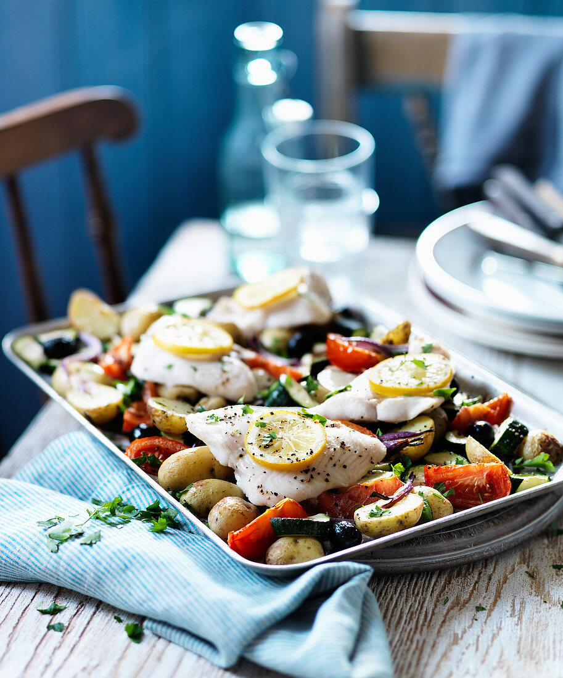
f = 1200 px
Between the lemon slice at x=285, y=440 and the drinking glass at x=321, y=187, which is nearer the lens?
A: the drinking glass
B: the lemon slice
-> B
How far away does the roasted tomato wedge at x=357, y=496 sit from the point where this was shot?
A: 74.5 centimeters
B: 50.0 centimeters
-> A
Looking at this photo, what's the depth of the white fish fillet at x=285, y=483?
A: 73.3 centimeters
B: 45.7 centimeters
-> A
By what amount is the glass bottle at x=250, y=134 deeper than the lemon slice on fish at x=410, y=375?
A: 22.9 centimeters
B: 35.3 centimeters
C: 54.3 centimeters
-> B
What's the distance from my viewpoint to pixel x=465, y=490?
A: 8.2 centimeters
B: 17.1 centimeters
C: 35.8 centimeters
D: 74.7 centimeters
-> D
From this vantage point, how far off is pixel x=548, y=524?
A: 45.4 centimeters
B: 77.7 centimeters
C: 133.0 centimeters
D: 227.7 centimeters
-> B
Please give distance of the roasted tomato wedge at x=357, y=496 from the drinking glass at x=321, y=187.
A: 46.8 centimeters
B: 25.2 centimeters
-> A
